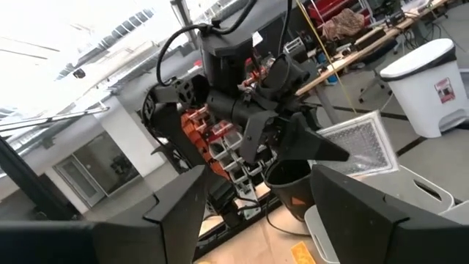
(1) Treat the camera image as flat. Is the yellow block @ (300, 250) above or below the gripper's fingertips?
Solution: The yellow block @ (300, 250) appears below the gripper's fingertips in the camera image.
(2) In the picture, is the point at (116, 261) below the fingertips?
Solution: Yes.
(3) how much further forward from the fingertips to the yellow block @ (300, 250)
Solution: Around 252 mm to go.
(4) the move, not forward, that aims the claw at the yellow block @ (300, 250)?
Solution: The offset is 116 mm to the right and 318 mm down.
